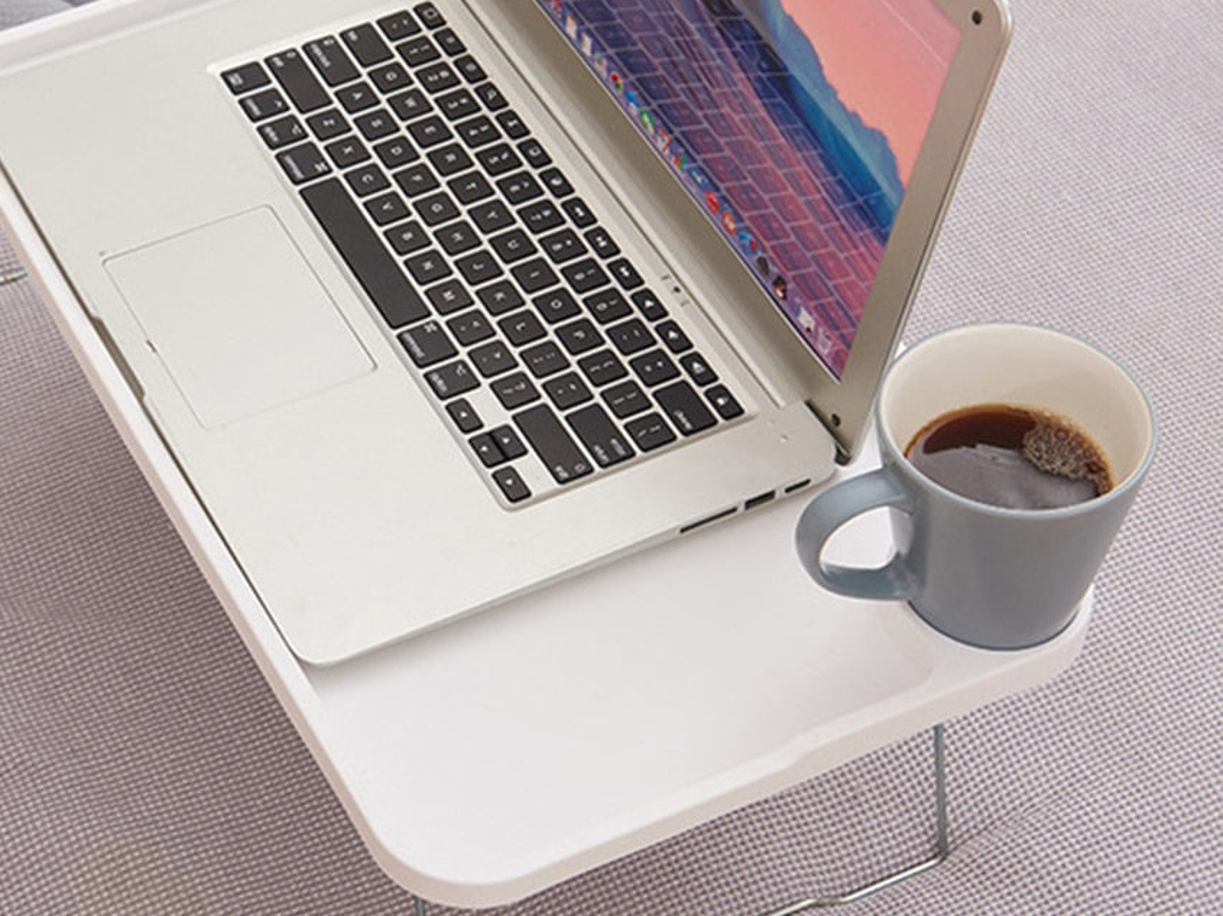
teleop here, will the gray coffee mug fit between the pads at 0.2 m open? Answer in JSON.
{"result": true}

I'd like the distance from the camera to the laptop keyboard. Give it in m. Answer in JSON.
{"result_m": 1.3}

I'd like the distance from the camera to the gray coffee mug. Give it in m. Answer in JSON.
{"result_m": 1.2}

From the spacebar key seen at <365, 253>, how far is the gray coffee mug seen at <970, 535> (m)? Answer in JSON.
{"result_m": 0.3}

